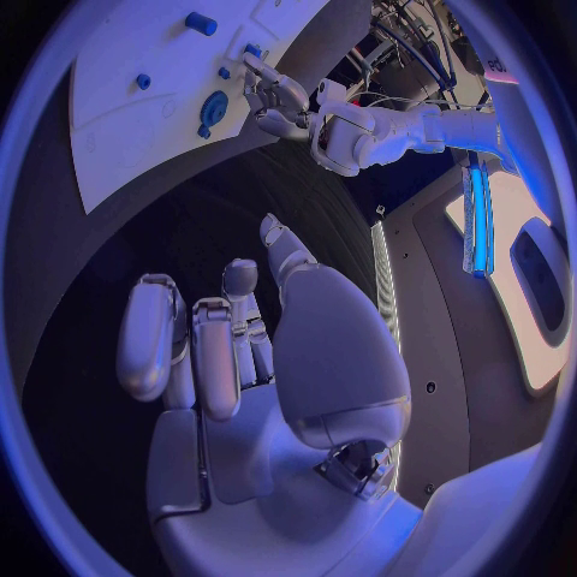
The spot at (232, 128) or the spot at (414, 319), farther from camera? -> the spot at (414, 319)
What's the range from the camera to the spot at (415, 178)? -> 2.07 m
The spot at (412, 177) is it farther from camera than the spot at (411, 363)? -> yes
How distant is the spot at (232, 128) from the spot at (414, 319)? -> 1.80 m
What depth would a depth sensor at the camera report for the spot at (180, 124)? -> 0.18 m
